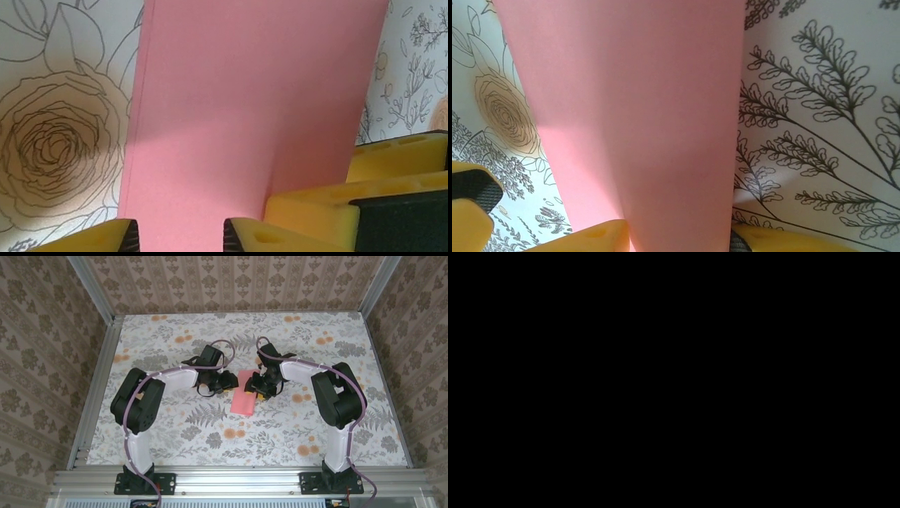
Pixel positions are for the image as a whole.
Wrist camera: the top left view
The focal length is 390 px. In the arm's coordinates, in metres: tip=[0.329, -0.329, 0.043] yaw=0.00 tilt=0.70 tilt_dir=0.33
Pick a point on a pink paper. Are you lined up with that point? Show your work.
Pink paper: pixel (261, 40)
Spot straight below the gripper: (125, 194)
Offset right in the picture ≈ 0.049 m
Offset up in the picture ≈ 0.041 m
Picture right, in the arm's axes = (cos(yaw), sin(yaw)) = (cos(0.00), sin(0.00)) = (1.000, 0.000)
Picture up, in the arm's axes = (-sin(yaw), cos(yaw)) = (0.000, 1.000)
Move = offset right * picture right + offset up * picture up = 0.049 * (1.000, 0.000) + 0.041 * (0.000, 1.000) = (0.049, 0.041) m
Target = tip + move = (0.329, -0.329) + (0.049, 0.041) = (0.378, -0.288) m
Distance to move = sqrt(0.049^2 + 0.041^2) = 0.064 m
Lined up (within 0.02 m)? 0.064 >= 0.02, so no
